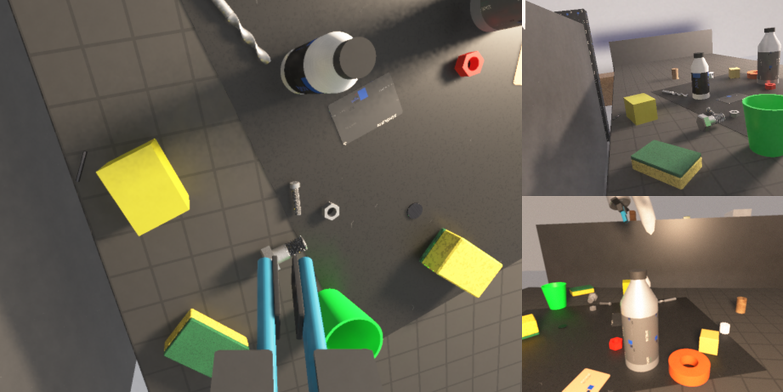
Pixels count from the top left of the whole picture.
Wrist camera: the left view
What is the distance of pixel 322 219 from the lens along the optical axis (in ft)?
1.453

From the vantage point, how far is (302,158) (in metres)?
0.414

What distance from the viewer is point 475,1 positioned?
397mm

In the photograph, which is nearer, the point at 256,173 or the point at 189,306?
the point at 256,173

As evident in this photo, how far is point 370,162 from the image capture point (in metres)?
0.435

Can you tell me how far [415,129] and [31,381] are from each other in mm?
629

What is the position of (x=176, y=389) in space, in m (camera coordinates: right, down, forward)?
(-0.116, 0.266, 0.468)

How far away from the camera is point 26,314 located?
0.505m

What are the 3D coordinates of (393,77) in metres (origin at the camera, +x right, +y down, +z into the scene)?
(0.159, -0.143, 0.410)

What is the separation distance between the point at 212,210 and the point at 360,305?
25.9 centimetres

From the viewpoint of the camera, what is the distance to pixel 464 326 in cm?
54.9

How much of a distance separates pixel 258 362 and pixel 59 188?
764mm

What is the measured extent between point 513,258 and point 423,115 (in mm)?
287

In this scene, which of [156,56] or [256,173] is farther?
[256,173]

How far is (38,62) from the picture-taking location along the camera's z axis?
33.1 cm

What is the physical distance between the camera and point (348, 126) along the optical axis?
0.415m

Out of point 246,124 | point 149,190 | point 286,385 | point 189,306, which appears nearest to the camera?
point 149,190
